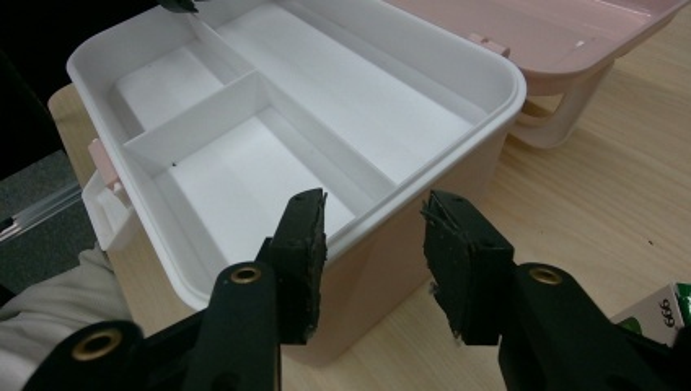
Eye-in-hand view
Say the depth of the small green-and-white carton @ (664,313).
Options: 218 millimeters | 155 millimeters
Answer: 155 millimeters
Which of pixel (450,180) and pixel (437,52) is at the front, depth-wise?
Options: pixel (437,52) | pixel (450,180)
Answer: pixel (450,180)
does pixel (75,149) sit closer to the lens than pixel (447,152) does
Options: No | Yes
Answer: No
Okay, pixel (66,215) versus pixel (240,357): which one's closer to the camera?
Options: pixel (66,215) | pixel (240,357)
Answer: pixel (240,357)
Tell me the distance from the viewpoint to pixel (468,157).
Options: 82 millimeters | 129 millimeters
Answer: 129 millimeters
Pixel (240,357) is how far from pixel (75,149)?
Options: 415 millimeters | 245 millimeters
Answer: 415 millimeters
